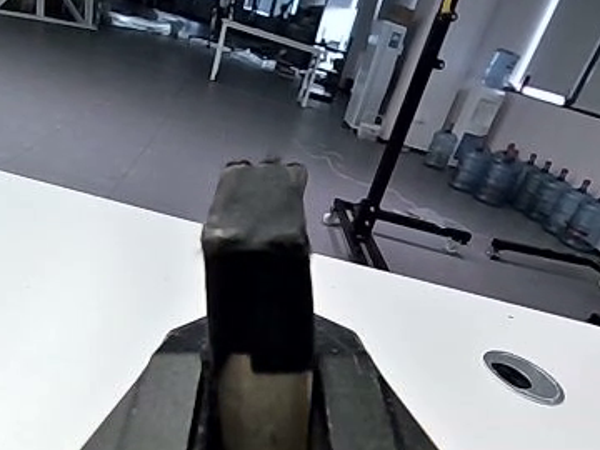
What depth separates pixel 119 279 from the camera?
1.103 ft

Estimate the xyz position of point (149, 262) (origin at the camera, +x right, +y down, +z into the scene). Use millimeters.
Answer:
(-112, 28, 367)

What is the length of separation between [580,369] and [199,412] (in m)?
0.439

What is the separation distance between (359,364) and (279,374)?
0.51 inches

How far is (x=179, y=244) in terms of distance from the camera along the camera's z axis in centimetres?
40.9

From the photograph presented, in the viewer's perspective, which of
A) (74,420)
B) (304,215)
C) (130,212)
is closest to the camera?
(304,215)

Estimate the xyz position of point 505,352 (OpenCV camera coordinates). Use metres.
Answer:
(0.164, 0.103, 0.404)

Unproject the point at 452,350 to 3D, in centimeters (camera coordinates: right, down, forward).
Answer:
(11.5, 9.6, 38.2)

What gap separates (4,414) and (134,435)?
196mm

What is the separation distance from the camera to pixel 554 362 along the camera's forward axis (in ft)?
1.355

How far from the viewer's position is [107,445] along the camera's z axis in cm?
5.8

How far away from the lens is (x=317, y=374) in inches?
2.78

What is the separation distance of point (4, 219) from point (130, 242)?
0.294 feet

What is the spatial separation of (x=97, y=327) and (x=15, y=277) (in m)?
0.068

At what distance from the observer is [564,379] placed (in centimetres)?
39.3

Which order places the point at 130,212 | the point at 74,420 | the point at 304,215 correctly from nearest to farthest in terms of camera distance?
1. the point at 304,215
2. the point at 74,420
3. the point at 130,212

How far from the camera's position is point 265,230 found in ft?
0.209

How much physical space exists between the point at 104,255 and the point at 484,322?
32.1 cm

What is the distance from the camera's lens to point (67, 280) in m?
0.316

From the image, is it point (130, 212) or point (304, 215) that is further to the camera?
point (130, 212)

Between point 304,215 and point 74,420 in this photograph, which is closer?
point 304,215

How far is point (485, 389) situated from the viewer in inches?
13.69
